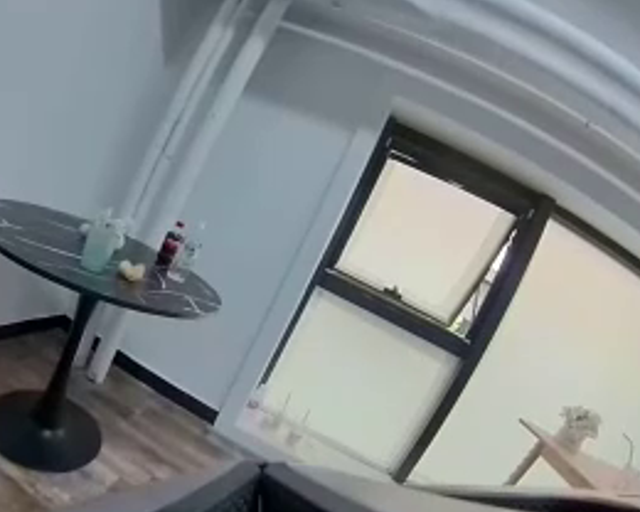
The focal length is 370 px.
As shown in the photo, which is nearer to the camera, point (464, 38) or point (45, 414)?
point (45, 414)

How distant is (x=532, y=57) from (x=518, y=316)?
1222 mm

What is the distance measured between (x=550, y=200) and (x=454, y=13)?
42.66 inches

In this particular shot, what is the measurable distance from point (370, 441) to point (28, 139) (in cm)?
215.7

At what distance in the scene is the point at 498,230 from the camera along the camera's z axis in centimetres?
206.5

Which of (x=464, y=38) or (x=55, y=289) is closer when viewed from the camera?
(x=464, y=38)

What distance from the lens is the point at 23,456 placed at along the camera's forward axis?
821 millimetres

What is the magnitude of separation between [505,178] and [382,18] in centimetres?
103.0

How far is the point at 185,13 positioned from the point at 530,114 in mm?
1711

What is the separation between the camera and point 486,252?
2.084m

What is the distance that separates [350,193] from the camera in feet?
5.377

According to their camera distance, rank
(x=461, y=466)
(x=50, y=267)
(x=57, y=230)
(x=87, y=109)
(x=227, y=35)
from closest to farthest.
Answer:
(x=50, y=267)
(x=57, y=230)
(x=87, y=109)
(x=227, y=35)
(x=461, y=466)

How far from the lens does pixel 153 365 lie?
1.639m

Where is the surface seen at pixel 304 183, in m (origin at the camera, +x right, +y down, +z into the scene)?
(-0.067, -0.325, 1.650)

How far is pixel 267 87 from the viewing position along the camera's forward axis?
1661 millimetres

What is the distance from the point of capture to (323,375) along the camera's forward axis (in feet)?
6.272

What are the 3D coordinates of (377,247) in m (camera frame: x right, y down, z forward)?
(0.326, -0.050, 2.111)

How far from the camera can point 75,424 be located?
109.8 cm

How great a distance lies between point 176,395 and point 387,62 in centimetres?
188.1

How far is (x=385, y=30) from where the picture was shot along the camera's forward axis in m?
1.557

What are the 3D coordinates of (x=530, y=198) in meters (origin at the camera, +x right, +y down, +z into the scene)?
(1.106, -0.309, 1.883)

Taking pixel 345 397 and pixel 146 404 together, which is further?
pixel 345 397

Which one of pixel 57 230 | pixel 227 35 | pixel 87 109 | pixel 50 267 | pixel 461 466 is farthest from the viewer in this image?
pixel 461 466
